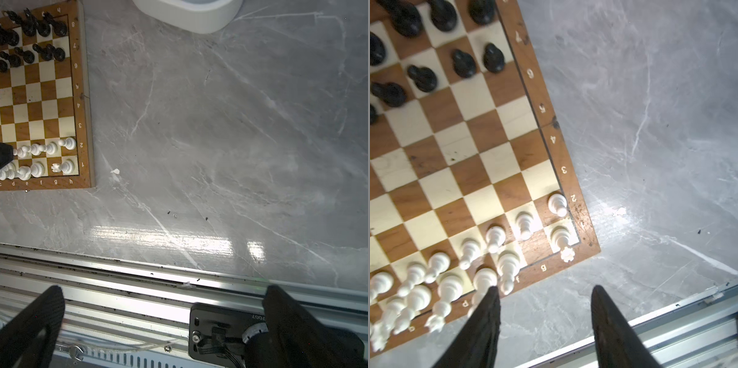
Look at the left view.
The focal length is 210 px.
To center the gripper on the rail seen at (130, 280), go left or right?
That's left.
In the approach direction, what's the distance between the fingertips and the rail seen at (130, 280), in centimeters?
That'd be 15.5 centimeters.
